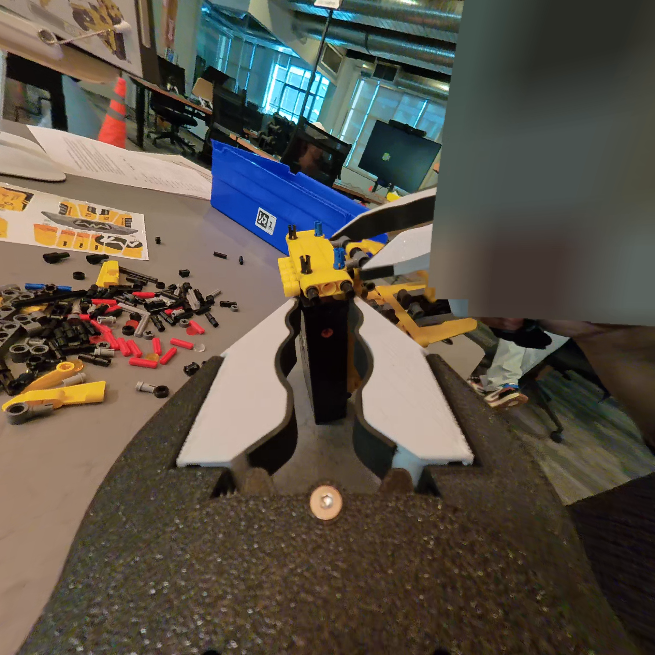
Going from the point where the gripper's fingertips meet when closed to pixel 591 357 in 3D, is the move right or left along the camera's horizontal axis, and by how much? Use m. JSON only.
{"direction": "right", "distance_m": 0.200}

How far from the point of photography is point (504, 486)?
58 mm

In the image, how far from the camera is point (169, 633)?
38 millimetres

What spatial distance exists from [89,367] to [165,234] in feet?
0.77

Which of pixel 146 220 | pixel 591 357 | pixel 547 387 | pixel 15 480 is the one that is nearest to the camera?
pixel 15 480

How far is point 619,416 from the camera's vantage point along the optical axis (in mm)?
2649

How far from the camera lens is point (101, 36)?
298 millimetres

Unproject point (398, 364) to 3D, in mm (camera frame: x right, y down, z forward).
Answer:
(23, 12, 91)

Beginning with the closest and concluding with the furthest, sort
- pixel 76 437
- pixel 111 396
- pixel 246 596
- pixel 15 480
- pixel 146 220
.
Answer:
pixel 246 596, pixel 15 480, pixel 76 437, pixel 111 396, pixel 146 220

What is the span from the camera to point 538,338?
0.667 ft

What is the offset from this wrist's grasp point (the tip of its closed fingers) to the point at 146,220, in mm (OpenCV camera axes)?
(-235, -124, 204)

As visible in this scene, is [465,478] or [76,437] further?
[76,437]

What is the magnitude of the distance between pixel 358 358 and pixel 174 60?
7.34m

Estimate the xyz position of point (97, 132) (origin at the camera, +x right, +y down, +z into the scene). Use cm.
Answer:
(-134.9, -114.0, 160.9)

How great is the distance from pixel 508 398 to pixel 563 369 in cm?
46.5

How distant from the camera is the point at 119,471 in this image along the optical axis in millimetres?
60

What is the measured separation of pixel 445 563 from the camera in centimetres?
4.4

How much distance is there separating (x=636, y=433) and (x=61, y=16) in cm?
397.1

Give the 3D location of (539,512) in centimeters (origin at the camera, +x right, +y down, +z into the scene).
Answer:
(4.2, 3.7, 5.4)

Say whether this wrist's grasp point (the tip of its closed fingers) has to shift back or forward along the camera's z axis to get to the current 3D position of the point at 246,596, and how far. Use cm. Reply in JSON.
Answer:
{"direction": "back", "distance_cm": 11.2}

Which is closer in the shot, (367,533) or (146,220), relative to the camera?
(367,533)

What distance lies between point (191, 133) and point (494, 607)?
21.299ft

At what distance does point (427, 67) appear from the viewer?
4.67 meters

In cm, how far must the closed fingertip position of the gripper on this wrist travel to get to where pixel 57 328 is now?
17.7

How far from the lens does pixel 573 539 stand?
51 mm

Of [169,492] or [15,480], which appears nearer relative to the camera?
[169,492]

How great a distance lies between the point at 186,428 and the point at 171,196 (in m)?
0.52
